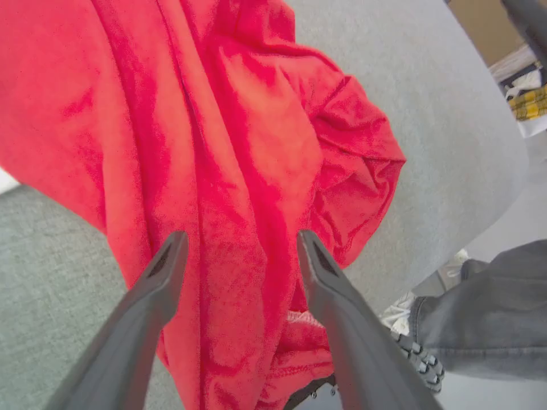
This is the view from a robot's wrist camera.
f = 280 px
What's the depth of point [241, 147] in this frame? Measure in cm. roughly 15.5 cm
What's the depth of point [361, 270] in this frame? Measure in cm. roughly 21.9 cm
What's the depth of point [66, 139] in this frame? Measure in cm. roughly 12.7 cm
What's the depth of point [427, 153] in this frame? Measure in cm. roughly 29.2 cm
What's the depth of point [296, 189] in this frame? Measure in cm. roughly 15.3 cm
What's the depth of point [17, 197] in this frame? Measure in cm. roughly 11.6 cm
